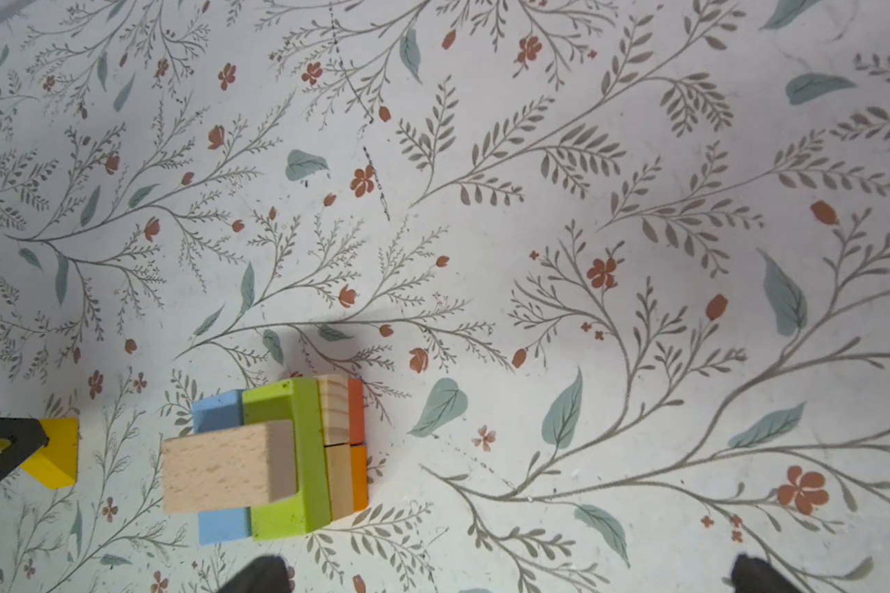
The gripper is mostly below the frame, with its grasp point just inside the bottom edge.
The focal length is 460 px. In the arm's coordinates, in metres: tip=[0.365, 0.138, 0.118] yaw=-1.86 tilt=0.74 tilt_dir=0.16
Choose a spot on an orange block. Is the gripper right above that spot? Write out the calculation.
Orange block: pixel (357, 451)
Spot straight below the gripper: (601, 501)
Offset right in the picture ≈ -0.116 m
Offset up in the picture ≈ 0.017 m
Picture right, in the arm's axes = (cos(yaw), sin(yaw)) = (cos(-1.86), sin(-1.86)) = (-0.285, -0.958)
Picture up, in the arm's axes = (-sin(yaw), cos(yaw)) = (0.958, -0.285)
Move = offset right × picture right + offset up × picture up = -0.116 × (-0.285, -0.958) + 0.017 × (0.958, -0.285) = (0.049, 0.106) m
New position = tip + move = (0.365, 0.138) + (0.049, 0.106) = (0.414, 0.244) m
Length of the move = √(0.049² + 0.106²) = 0.117 m
Lined up (within 0.02 m)? 0.117 ≥ 0.02, so no
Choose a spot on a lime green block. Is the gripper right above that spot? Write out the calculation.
Lime green block: pixel (288, 399)
Spot straight below the gripper: (601, 501)
Offset right in the picture ≈ -0.121 m
Offset up in the picture ≈ 0.039 m
Picture right, in the arm's axes = (cos(yaw), sin(yaw)) = (cos(-1.86), sin(-1.86)) = (-0.285, -0.958)
Picture up, in the arm's axes = (-sin(yaw), cos(yaw)) = (0.958, -0.285)
Move = offset right × picture right + offset up × picture up = -0.121 × (-0.285, -0.958) + 0.039 × (0.958, -0.285) = (0.072, 0.105) m
New position = tip + move = (0.365, 0.138) + (0.072, 0.105) = (0.437, 0.243) m
Length of the move = √(0.072² + 0.105²) = 0.127 m
Lined up (within 0.02 m)? 0.127 ≥ 0.02, so no
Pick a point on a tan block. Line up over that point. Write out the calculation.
Tan block: pixel (223, 468)
Spot straight below the gripper: (601, 501)
Offset right in the picture ≈ -0.140 m
Offset up in the picture ≈ 0.014 m
Picture right, in the arm's axes = (cos(yaw), sin(yaw)) = (cos(-1.86), sin(-1.86)) = (-0.285, -0.958)
Picture up, in the arm's axes = (-sin(yaw), cos(yaw)) = (0.958, -0.285)
Move = offset right × picture right + offset up × picture up = -0.140 × (-0.285, -0.958) + 0.014 × (0.958, -0.285) = (0.053, 0.130) m
New position = tip + move = (0.365, 0.138) + (0.053, 0.130) = (0.418, 0.268) m
Length of the move = √(0.053² + 0.130²) = 0.140 m
Lined up before moving (within 0.02 m)? 0.140 ≥ 0.02, so no
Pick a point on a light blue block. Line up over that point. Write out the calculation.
Light blue block: pixel (223, 526)
Spot straight below the gripper: (601, 501)
Offset right in the picture ≈ -0.156 m
Offset up in the picture ≈ -0.011 m
Picture right, in the arm's axes = (cos(yaw), sin(yaw)) = (cos(-1.86), sin(-1.86)) = (-0.285, -0.958)
Picture up, in the arm's axes = (-sin(yaw), cos(yaw)) = (0.958, -0.285)
Move = offset right × picture right + offset up × picture up = -0.156 × (-0.285, -0.958) + (-0.011) × (0.958, -0.285) = (0.034, 0.153) m
New position = tip + move = (0.365, 0.138) + (0.034, 0.153) = (0.399, 0.291) m
Length of the move = √(0.034² + 0.153²) = 0.157 m
Lined up before moving (within 0.02 m)? 0.157 ≥ 0.02, so no
